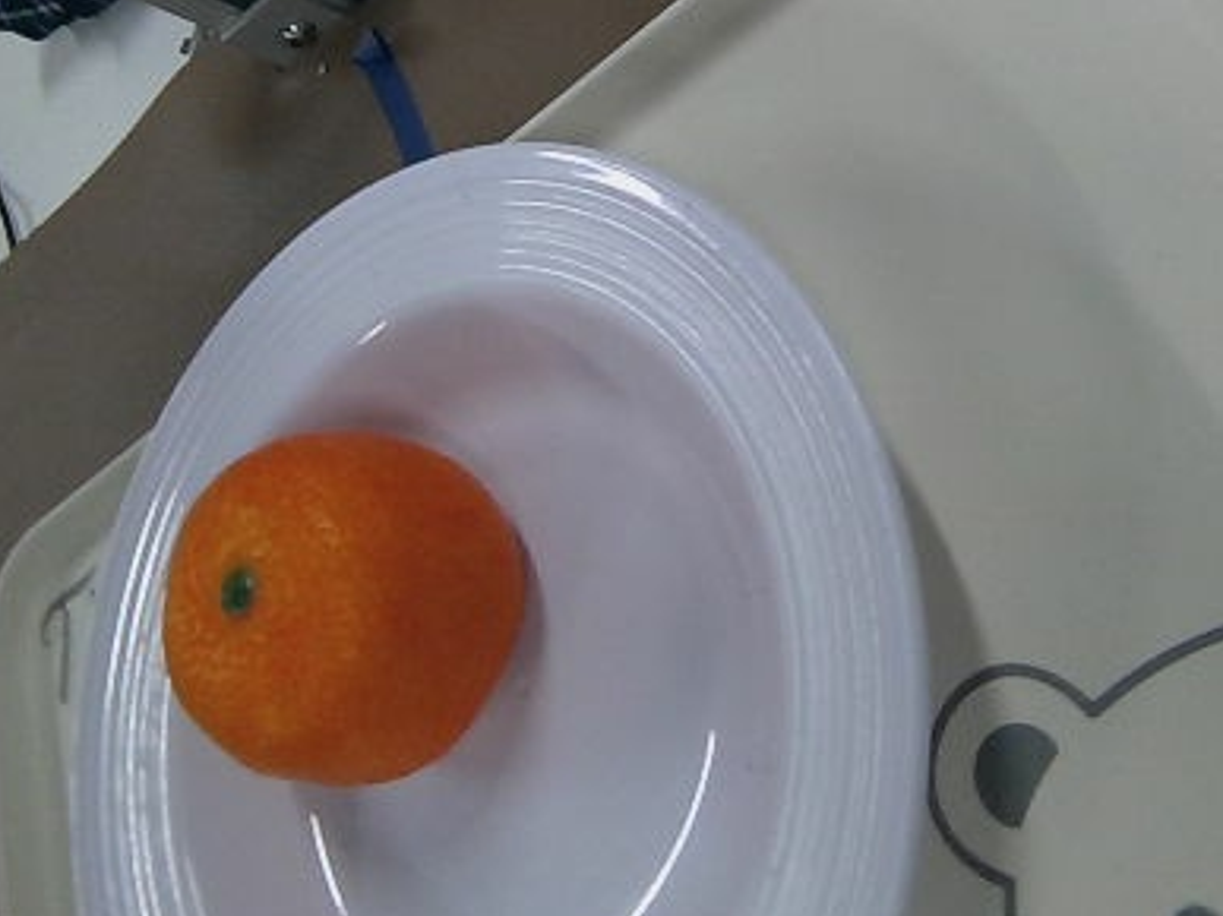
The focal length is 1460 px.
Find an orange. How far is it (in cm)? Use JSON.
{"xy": [342, 579], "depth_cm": 28.1}
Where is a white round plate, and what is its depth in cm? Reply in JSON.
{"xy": [681, 800], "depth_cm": 28.1}
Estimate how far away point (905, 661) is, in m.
0.234
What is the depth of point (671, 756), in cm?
28.5
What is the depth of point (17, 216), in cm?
70.6
